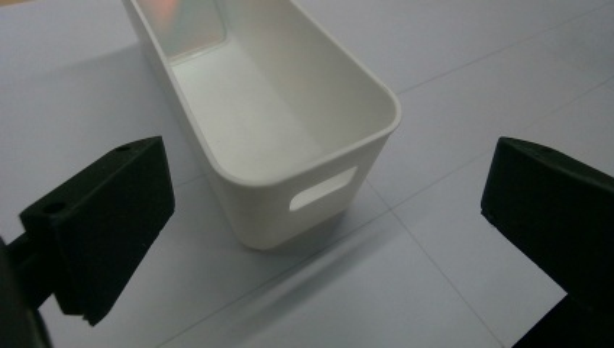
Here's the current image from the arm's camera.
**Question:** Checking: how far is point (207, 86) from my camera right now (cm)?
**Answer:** 28.4 cm

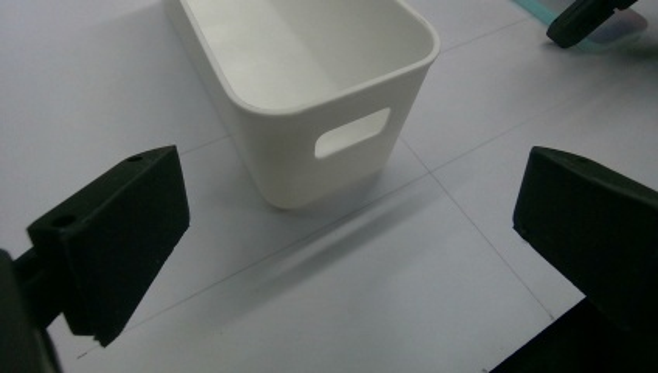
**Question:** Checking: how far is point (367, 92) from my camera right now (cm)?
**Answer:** 13.5 cm

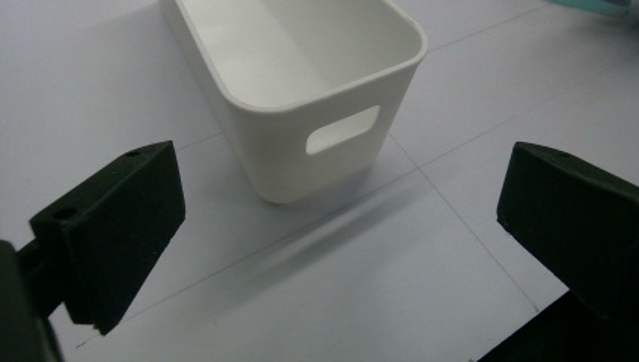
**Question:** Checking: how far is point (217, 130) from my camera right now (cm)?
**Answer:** 23.7 cm

